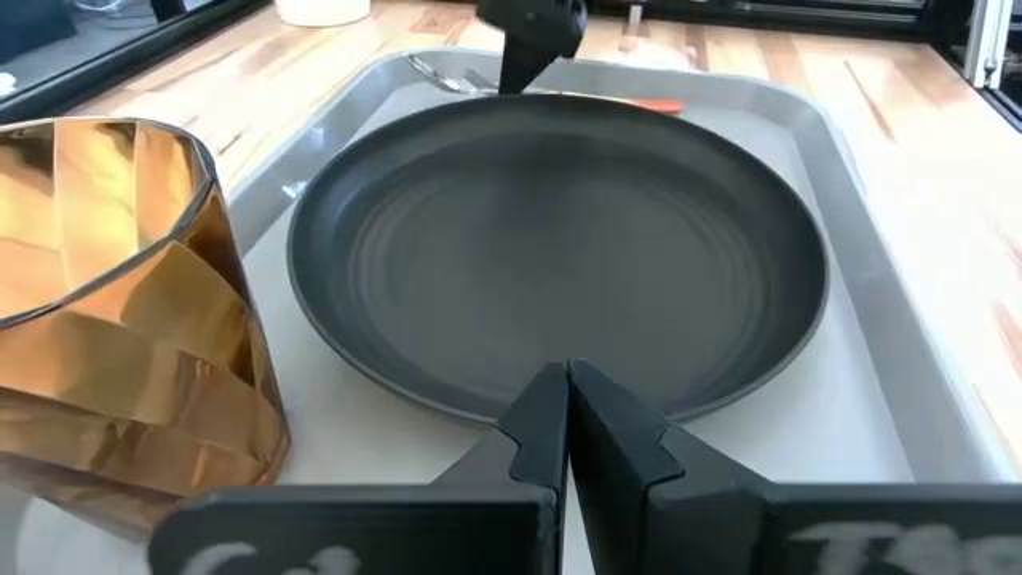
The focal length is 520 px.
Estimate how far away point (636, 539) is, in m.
0.064
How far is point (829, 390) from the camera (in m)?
0.223
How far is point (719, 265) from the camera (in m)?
0.266
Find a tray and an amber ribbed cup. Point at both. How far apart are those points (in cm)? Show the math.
Tray: at (856, 417), depth: about 21.4 cm
Amber ribbed cup: at (144, 422), depth: about 12.9 cm
Gap across the image: about 23.7 cm
Depth gap = 21.4 - 12.9 = 8.5 cm
Distance = sqrt(gap across the image^2 + depth gap^2) = sqrt(23.7^2 + 8.5^2) = 25.2 cm
